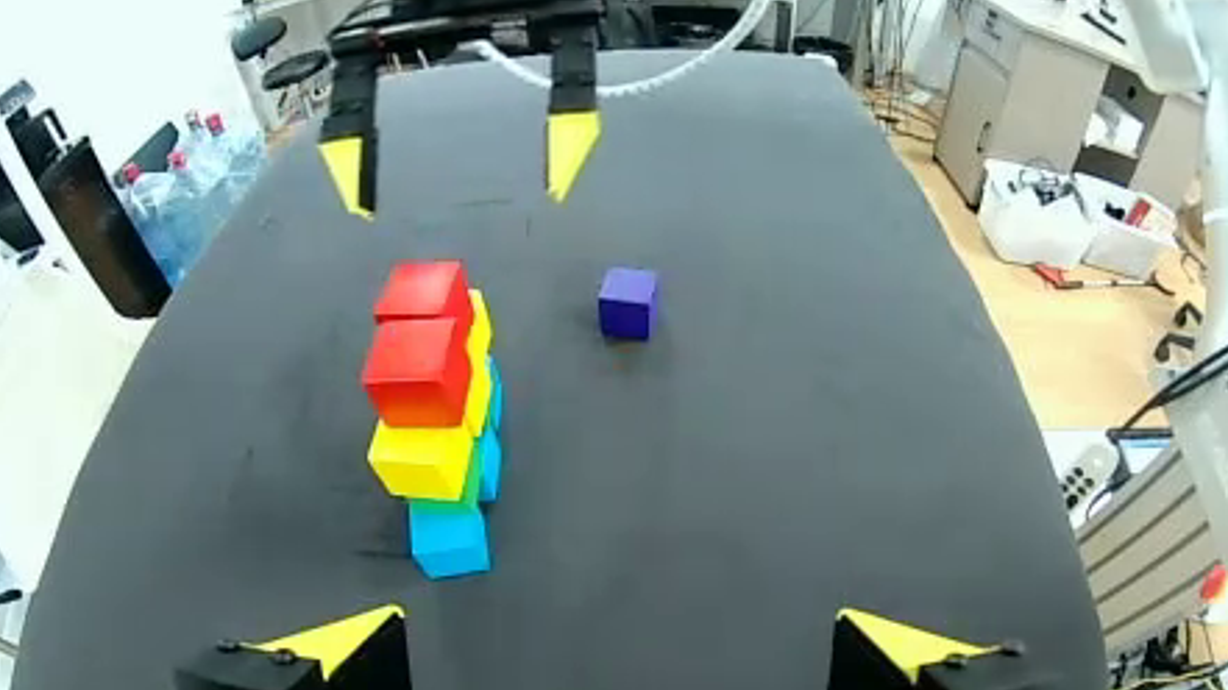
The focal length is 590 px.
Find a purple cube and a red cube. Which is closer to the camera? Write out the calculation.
Purple cube: at (630, 293), depth ≈ 33.9 cm
Red cube: at (419, 365), depth ≈ 19.5 cm
Comparison: 19.5 < 33.9
Closer to the camera: red cube
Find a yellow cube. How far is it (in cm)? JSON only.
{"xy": [419, 463], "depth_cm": 20.6}
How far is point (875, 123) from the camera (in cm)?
53.8
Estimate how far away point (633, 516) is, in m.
0.29
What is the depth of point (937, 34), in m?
1.74
